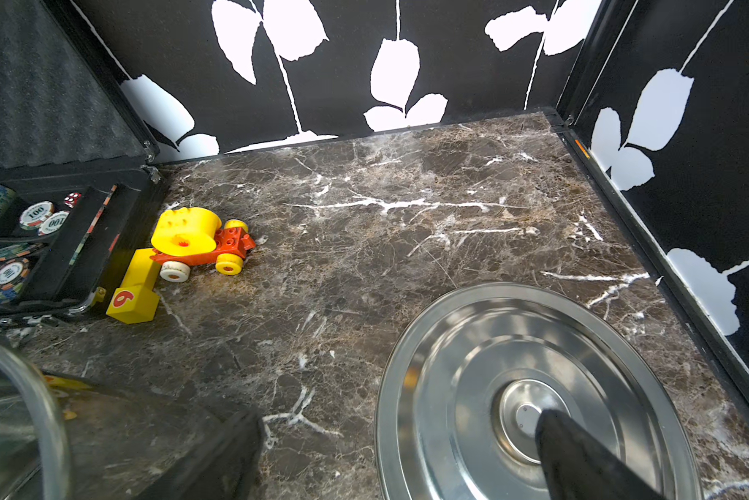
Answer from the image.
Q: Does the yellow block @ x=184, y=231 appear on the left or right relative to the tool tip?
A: left
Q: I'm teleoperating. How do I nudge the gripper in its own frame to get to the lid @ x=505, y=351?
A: right 10.2 cm, down 10.5 cm, forward 14.2 cm
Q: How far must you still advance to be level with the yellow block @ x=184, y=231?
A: approx. 21.8 cm
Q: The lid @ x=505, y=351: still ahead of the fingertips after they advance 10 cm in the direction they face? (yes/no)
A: yes
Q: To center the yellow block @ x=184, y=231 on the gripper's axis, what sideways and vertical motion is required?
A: left 22.7 cm, down 2.3 cm
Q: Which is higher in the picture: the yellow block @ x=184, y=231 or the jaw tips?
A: the yellow block @ x=184, y=231
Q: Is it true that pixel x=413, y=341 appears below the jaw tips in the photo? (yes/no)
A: no
